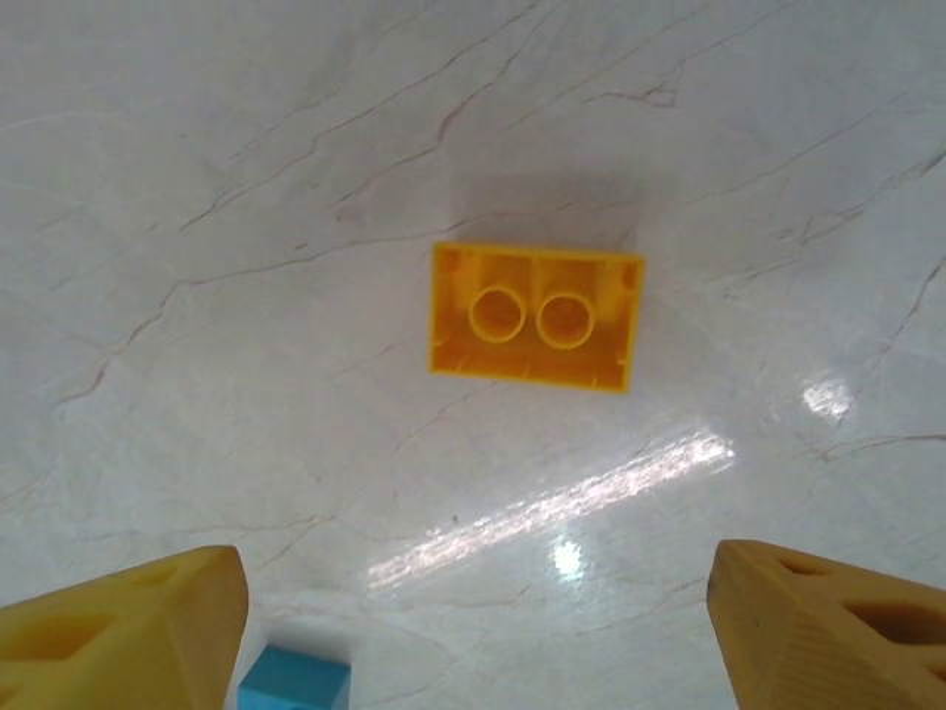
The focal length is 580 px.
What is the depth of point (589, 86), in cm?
14.0
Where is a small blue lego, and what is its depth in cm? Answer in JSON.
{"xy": [284, 679], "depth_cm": 19.1}
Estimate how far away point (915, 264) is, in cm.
13.6
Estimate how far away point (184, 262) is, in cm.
17.3
